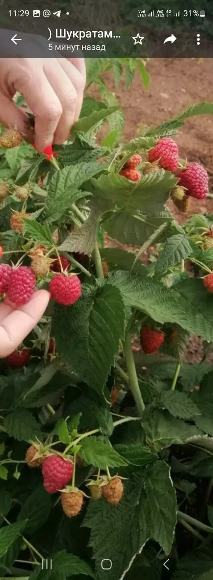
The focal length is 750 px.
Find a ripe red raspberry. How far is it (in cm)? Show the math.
Location: (56, 472)
Edge pixels: (52, 493), (60, 456)
Apparent span = √((60 - 52)² + (493 - 456)²) = 38 px
Real span ≈ 2.6 cm
Distance from the camera = focal length · real span / apparent span = 750 · 2.6 / 38 = 51.3 cm
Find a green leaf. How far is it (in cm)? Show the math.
Location: (90, 333)
Edge pixels: (84, 378), (97, 288)
Apparent span = √((97 - 84)² + (378 - 288)²) = 91 px
Real span ≈ 6.7 cm
Distance from the camera = focal length · real span / apparent span = 750 · 6.7 / 91 = 55.2 cm
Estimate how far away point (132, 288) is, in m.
0.56
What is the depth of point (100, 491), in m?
0.54
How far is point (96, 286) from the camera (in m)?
0.56
